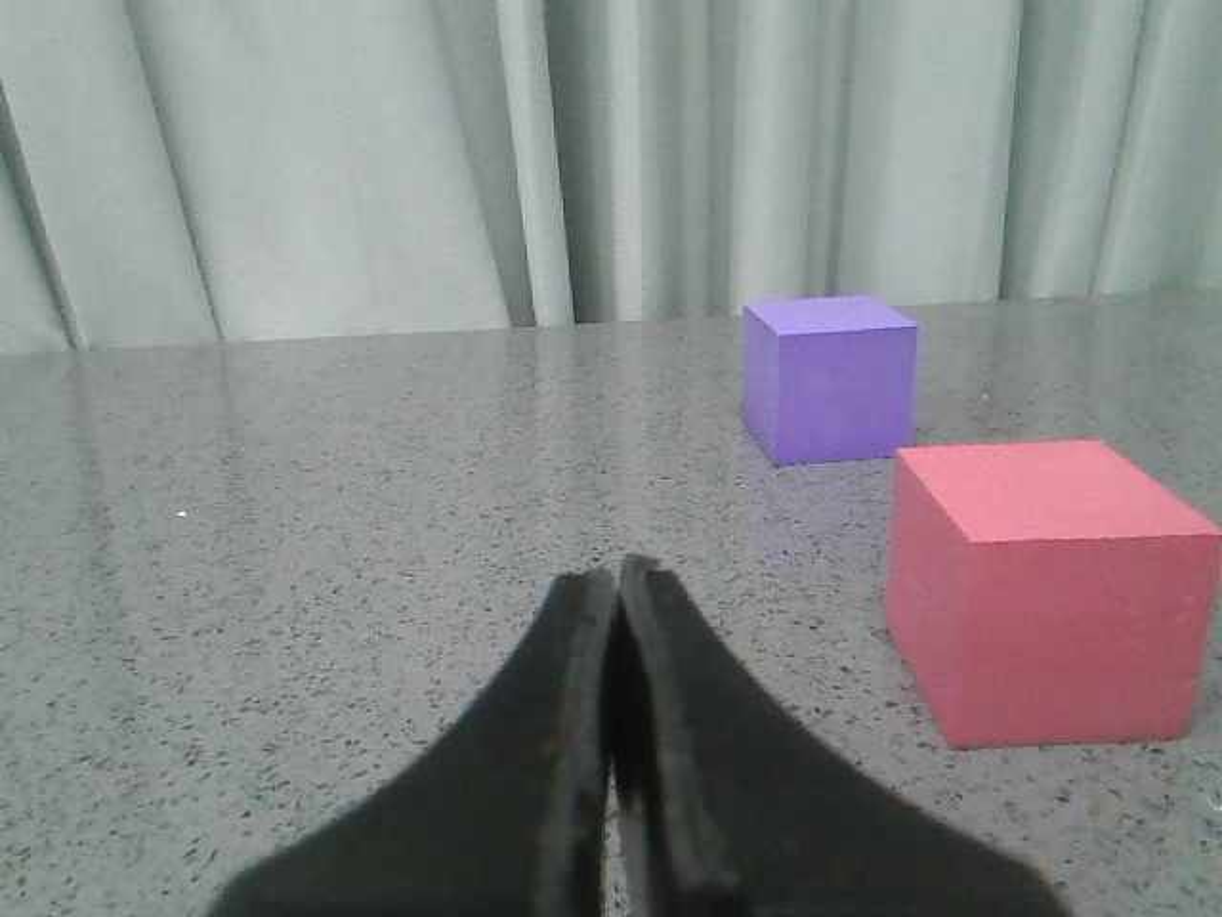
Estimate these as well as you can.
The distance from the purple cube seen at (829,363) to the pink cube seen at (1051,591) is 0.185 meters.
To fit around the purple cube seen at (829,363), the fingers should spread 0.076 meters.
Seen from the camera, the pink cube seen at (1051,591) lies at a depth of 0.223 meters.
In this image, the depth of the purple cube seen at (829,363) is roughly 0.397 meters.
